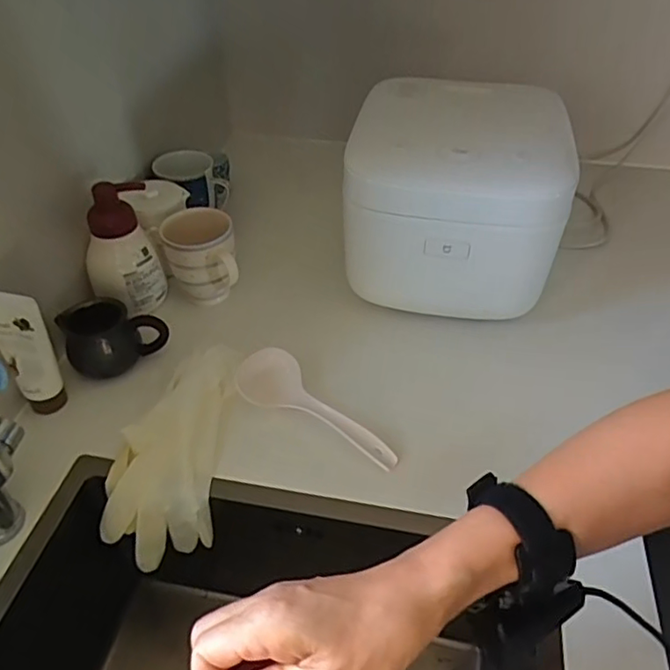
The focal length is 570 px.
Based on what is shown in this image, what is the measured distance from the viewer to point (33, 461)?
23.29 inches

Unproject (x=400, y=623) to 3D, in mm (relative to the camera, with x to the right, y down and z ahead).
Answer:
(32, 142, 281)

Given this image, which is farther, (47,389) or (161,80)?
(161,80)

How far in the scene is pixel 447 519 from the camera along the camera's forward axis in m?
0.512

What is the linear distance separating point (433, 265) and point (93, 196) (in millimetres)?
376

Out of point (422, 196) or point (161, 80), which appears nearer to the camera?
point (422, 196)

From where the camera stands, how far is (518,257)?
1.984ft

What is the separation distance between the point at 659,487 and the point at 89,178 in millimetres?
625

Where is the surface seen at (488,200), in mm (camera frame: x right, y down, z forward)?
(149, -131, 558)

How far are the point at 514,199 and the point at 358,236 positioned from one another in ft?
0.550

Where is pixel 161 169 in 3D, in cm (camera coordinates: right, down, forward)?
(-24.2, -23.1, 80.1)

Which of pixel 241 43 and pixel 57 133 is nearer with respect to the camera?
pixel 57 133

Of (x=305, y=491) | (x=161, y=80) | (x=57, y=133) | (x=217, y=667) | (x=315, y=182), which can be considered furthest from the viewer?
(x=315, y=182)

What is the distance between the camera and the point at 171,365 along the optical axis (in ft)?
2.127

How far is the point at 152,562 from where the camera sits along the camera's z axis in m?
0.547

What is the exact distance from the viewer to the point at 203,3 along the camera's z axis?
0.839 metres

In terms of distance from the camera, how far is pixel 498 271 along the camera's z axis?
62.0 cm

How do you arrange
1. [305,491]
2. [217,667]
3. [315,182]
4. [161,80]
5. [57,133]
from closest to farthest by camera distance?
[217,667], [305,491], [57,133], [161,80], [315,182]

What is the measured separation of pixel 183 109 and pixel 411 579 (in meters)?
0.934

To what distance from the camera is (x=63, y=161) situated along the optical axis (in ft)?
1.967

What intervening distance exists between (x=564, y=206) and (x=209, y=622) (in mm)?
483

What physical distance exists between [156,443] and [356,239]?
0.298 metres

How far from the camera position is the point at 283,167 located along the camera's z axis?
1093 mm
